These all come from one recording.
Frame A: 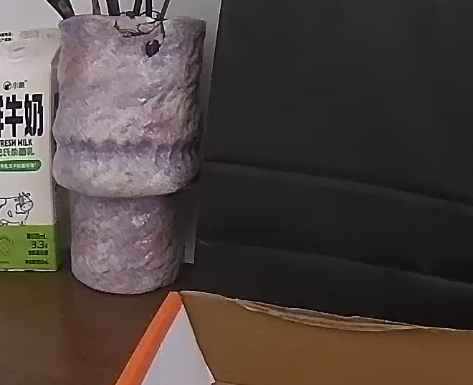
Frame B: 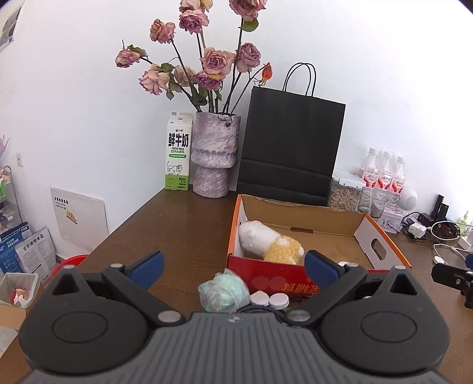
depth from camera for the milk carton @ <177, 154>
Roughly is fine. Approximately 62 centimetres
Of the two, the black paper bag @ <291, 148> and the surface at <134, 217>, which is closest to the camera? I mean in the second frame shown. The surface at <134, 217>
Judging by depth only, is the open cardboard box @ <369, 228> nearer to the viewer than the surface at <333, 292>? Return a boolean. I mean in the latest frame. False
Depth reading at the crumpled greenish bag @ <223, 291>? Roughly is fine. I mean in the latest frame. Approximately 26 centimetres
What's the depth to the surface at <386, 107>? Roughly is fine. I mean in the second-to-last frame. Approximately 39 centimetres
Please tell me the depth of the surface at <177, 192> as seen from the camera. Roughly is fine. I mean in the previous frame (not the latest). Approximately 48 centimetres
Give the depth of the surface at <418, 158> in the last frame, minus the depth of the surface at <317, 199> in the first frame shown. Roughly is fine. 18 centimetres
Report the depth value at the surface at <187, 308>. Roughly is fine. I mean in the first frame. Approximately 33 centimetres
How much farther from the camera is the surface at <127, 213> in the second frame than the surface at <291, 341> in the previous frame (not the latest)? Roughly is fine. 53 centimetres
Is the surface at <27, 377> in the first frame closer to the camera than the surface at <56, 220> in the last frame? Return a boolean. True
